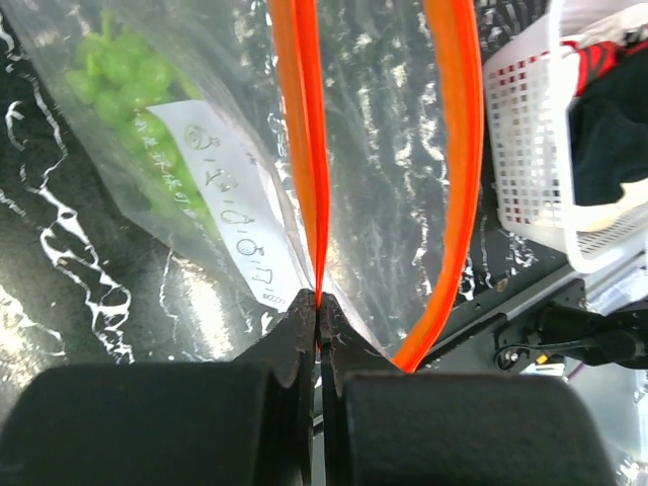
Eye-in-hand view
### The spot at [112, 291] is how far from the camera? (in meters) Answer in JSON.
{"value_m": 0.267}

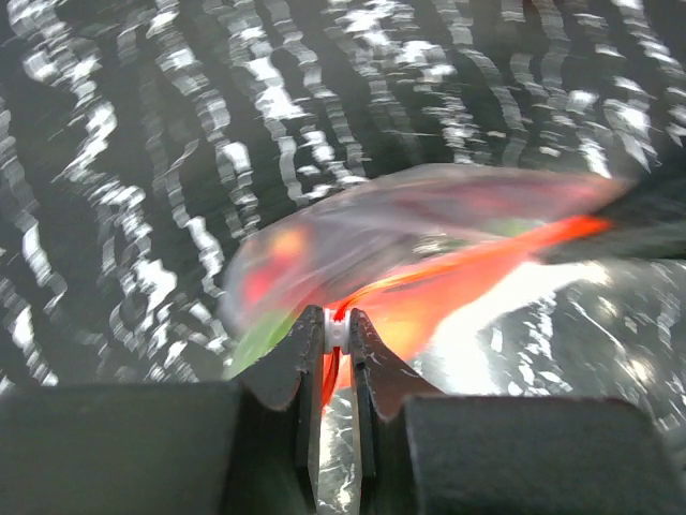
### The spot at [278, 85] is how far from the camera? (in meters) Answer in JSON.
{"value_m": 0.367}

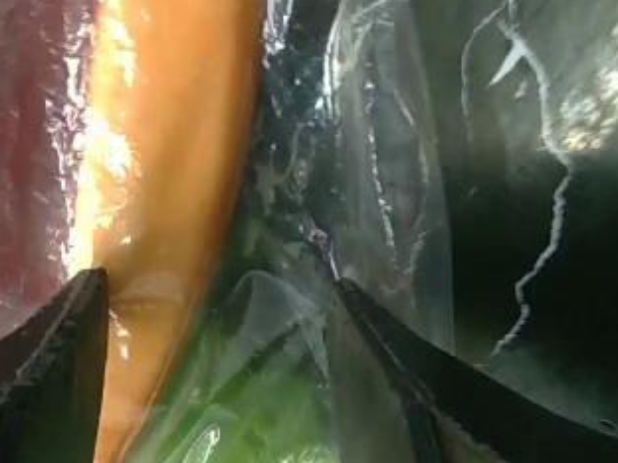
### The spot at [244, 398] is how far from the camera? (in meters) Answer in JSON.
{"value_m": 0.178}

